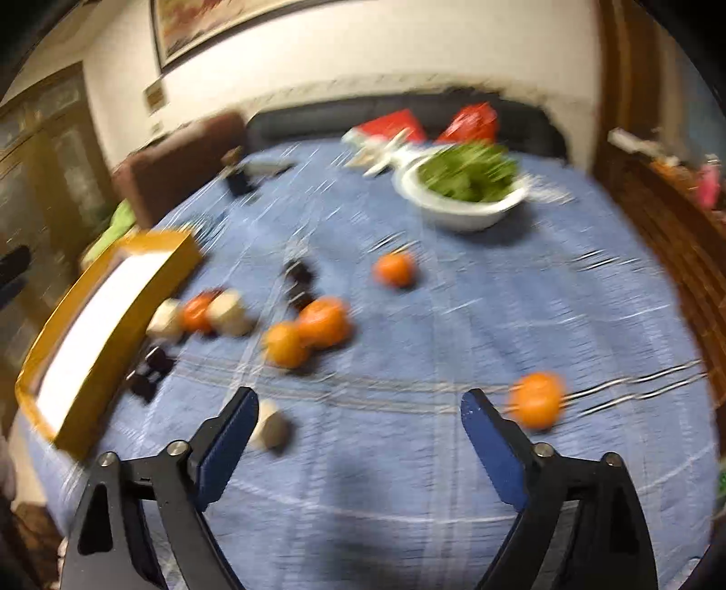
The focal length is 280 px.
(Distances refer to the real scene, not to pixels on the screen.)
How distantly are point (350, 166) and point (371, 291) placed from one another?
326 mm

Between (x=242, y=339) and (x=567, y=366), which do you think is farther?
(x=242, y=339)

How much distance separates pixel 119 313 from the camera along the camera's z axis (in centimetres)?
27.2

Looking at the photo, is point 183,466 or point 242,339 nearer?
point 183,466

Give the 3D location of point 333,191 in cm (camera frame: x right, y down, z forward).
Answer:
(-4.0, -18.7, 40.1)

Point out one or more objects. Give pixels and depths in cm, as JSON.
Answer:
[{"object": "sugarcane chunk", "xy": [270, 429], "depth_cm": 15.3}, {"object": "blue tablecloth", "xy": [454, 327], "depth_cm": 20.9}, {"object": "lone orange", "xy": [395, 269], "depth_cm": 23.0}]

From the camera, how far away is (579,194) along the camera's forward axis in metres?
0.350

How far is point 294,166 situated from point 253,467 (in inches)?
22.78

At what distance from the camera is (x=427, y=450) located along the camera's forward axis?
0.486 ft

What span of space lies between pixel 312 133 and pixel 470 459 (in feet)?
5.215

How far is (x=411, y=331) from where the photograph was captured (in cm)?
21.2

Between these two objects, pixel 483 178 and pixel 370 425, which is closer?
pixel 370 425

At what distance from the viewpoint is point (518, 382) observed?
16.8 cm

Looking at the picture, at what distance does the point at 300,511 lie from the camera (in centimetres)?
12.8

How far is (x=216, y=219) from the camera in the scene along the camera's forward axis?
405 mm

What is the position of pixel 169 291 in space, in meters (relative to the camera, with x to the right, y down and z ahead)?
(-0.222, -0.026, 0.271)

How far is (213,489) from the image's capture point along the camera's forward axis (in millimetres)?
61

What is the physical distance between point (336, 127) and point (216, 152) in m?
0.753
